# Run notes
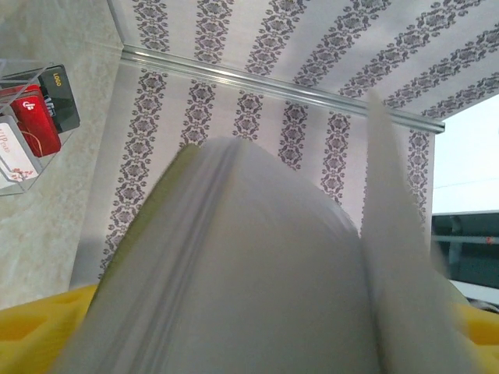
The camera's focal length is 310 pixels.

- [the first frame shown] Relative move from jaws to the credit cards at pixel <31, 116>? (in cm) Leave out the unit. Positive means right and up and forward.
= (-21.1, 0.6, 22.7)
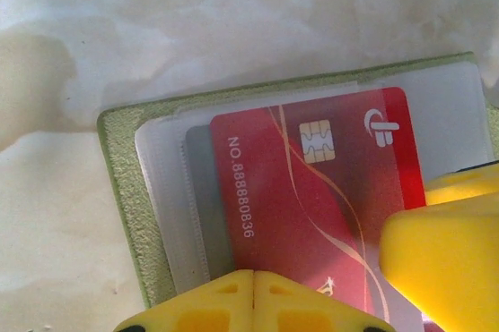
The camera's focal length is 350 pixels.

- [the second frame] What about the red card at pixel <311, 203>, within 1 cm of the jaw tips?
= no
